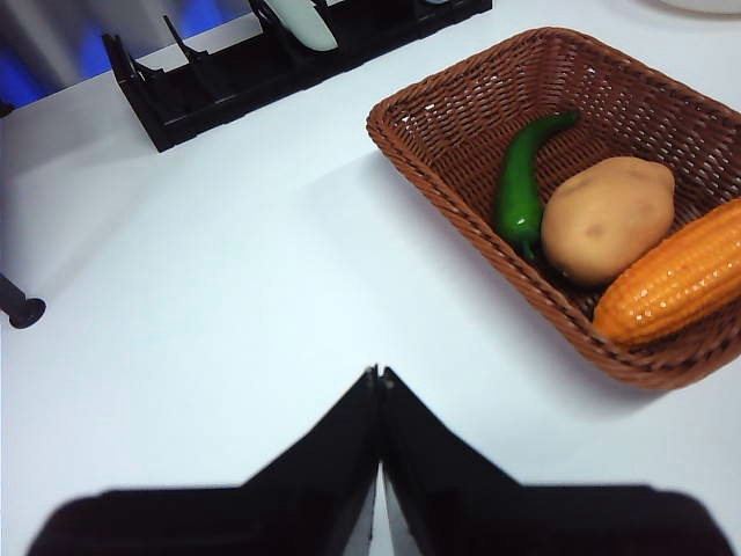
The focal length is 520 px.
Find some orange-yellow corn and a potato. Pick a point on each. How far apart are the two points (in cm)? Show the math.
Orange-yellow corn: pixel (686, 278), depth ~ 27.5 cm
Potato: pixel (608, 213), depth ~ 29.4 cm
Offset across the image ~ 4.8 cm
Depth offset = 29.4 - 27.5 = 1.9 cm
Distance = sqrt(offset across the image**2 + depth offset**2) = sqrt(4.8**2 + 1.9**2) = 5.2 cm
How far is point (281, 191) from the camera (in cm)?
47.0
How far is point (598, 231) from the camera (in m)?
0.293
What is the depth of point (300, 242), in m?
0.427
